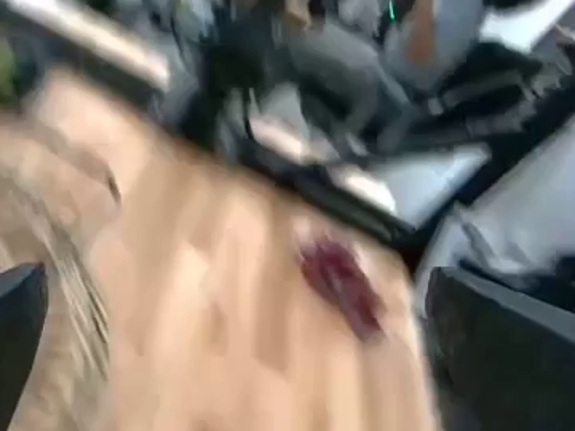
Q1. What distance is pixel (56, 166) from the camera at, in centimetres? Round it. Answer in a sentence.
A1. In camera coordinates, pixel (56, 166) has a depth of 51 cm.

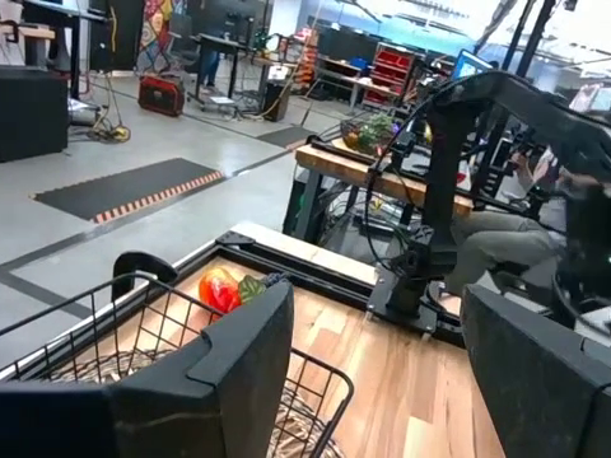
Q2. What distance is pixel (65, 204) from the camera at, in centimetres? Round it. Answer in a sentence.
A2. In camera coordinates, pixel (65, 204) has a depth of 255 cm.

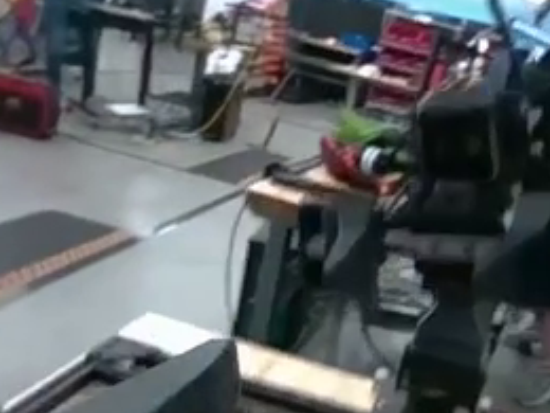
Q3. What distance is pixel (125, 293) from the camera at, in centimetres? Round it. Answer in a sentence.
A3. In camera coordinates, pixel (125, 293) has a depth of 299 cm.

